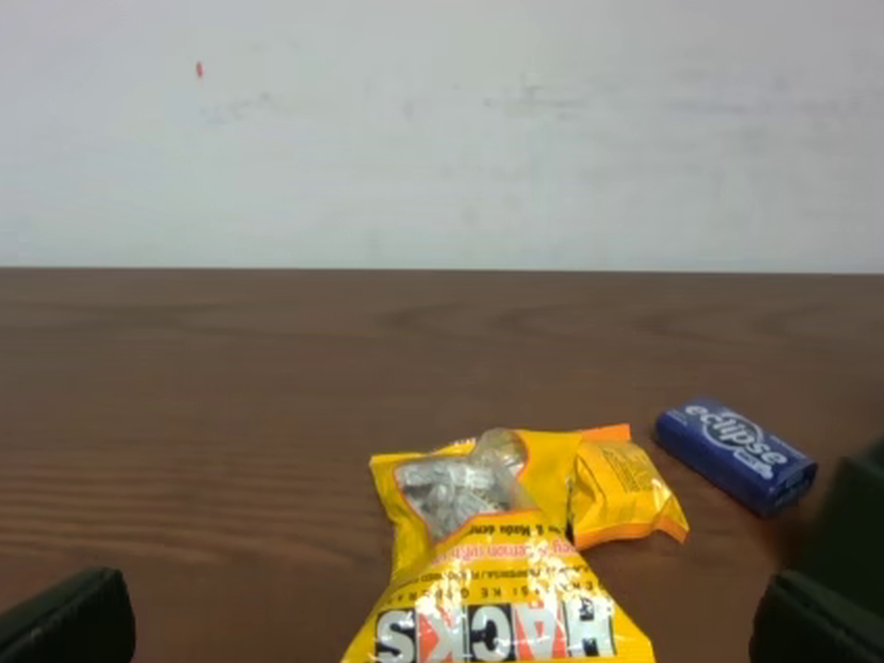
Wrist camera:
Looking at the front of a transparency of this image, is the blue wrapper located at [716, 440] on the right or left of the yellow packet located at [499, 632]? Right
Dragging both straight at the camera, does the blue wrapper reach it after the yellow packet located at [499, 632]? Yes
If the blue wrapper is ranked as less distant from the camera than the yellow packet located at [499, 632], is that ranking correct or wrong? Wrong
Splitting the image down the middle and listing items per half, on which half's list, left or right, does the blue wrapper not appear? Left
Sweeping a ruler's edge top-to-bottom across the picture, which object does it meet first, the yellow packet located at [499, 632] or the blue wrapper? The blue wrapper
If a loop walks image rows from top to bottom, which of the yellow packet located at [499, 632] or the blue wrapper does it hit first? The blue wrapper
